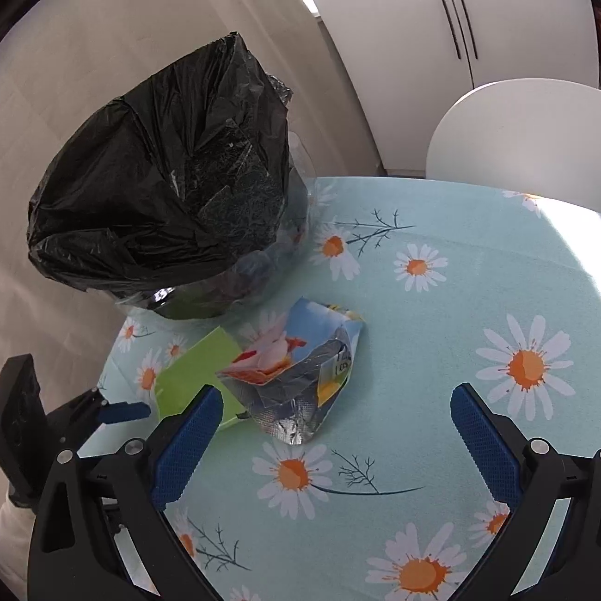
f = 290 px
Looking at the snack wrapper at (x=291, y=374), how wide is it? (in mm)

88

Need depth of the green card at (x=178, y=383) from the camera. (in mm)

189

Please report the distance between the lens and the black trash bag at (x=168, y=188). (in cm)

11.6

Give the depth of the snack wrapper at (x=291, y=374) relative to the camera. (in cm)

15.2

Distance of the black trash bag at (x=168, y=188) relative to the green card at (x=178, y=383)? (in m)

0.142

